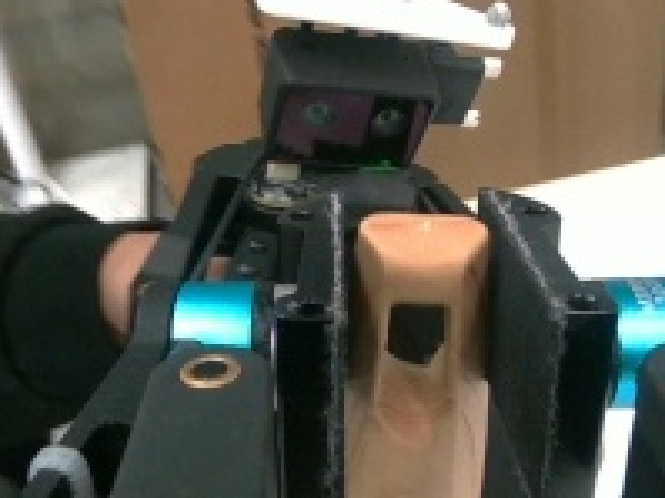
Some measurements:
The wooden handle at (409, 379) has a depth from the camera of ninety-eight millimetres.
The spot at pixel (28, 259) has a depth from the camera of three hundred nine millimetres.
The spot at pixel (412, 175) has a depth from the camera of two hundred fourteen millimetres.
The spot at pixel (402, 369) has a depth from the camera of ninety-seven millimetres.
